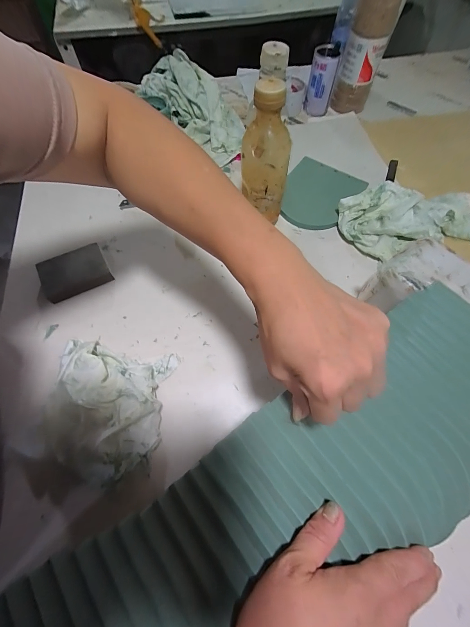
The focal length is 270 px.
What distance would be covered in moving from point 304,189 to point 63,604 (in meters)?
0.662

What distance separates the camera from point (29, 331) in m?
0.399

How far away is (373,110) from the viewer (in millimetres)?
693

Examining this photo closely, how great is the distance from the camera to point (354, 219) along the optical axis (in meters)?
0.484

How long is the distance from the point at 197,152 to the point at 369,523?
32.2 centimetres

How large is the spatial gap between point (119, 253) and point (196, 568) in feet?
1.460

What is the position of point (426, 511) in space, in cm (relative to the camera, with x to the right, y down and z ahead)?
(15.4, 15.9, 21.6)

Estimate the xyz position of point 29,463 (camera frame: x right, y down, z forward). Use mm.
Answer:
(-246, 179, 320)

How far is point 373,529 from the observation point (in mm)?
206

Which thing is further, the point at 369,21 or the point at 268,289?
the point at 369,21

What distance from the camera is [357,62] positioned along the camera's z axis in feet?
2.078

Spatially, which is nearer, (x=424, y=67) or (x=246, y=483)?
(x=246, y=483)

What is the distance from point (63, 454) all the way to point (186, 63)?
789 millimetres

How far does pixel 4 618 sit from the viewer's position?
185 mm

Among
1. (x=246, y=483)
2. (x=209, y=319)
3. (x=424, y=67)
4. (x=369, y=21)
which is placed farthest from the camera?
(x=424, y=67)

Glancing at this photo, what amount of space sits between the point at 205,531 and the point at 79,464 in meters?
0.181

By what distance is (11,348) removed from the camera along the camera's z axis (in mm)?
386

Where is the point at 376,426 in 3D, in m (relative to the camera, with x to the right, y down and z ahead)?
(0.123, 0.098, 0.234)

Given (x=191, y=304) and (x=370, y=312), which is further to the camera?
(x=191, y=304)

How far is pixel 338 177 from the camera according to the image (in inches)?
22.17

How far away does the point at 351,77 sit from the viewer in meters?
0.660

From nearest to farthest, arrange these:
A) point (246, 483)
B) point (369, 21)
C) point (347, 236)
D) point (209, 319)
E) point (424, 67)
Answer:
point (246, 483) → point (209, 319) → point (347, 236) → point (369, 21) → point (424, 67)

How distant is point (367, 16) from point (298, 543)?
90.1 centimetres
